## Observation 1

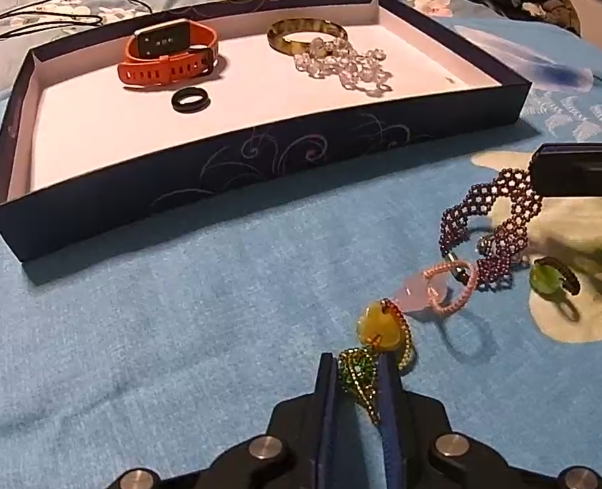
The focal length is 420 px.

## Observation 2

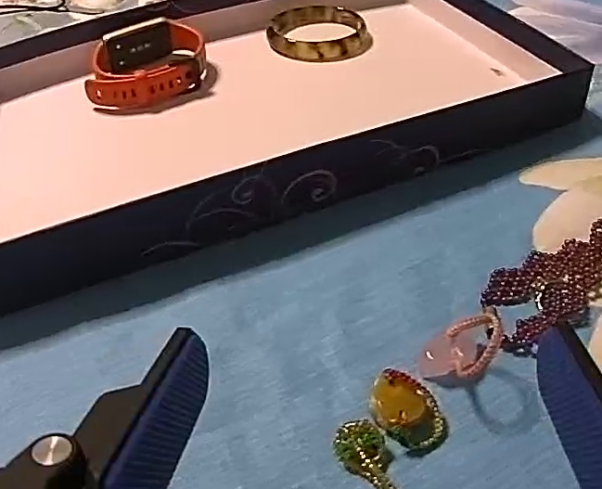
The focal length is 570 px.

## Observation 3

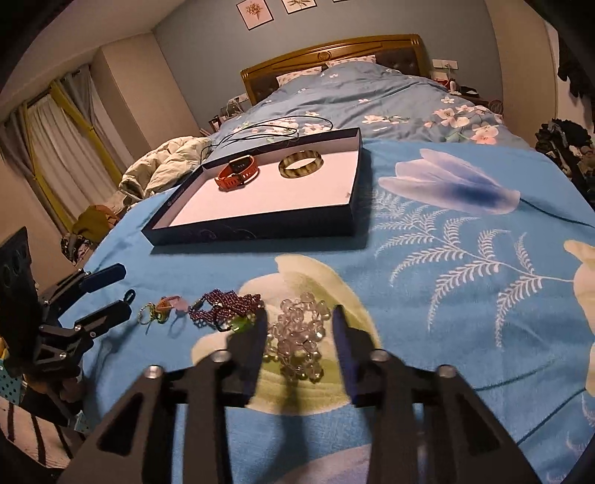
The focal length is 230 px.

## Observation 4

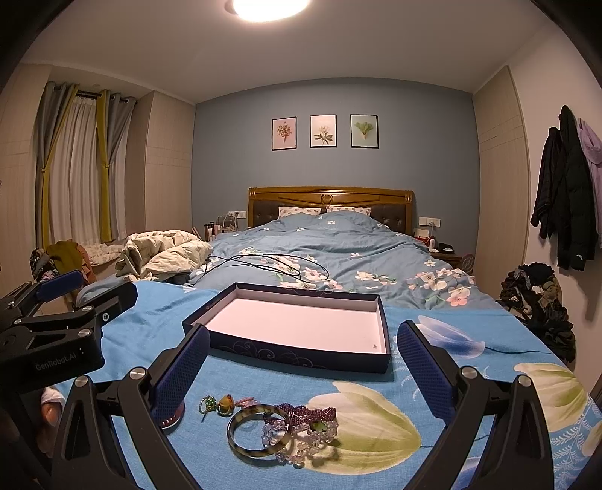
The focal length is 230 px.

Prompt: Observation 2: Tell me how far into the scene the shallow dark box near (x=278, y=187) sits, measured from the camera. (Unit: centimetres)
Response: About 21.2 cm

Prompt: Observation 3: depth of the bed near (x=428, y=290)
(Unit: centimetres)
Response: About 13.1 cm

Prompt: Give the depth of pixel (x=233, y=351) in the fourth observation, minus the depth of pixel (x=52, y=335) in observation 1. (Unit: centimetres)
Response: 16.2 cm

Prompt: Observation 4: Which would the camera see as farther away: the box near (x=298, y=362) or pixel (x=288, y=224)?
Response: Pixel (x=288, y=224)

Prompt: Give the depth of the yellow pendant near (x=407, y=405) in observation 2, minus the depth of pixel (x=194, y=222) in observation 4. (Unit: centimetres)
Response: -279.8 cm

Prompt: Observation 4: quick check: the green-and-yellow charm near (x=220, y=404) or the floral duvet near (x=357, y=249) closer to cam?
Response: The green-and-yellow charm

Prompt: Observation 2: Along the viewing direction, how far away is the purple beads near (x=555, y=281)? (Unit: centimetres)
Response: About 19.1 cm

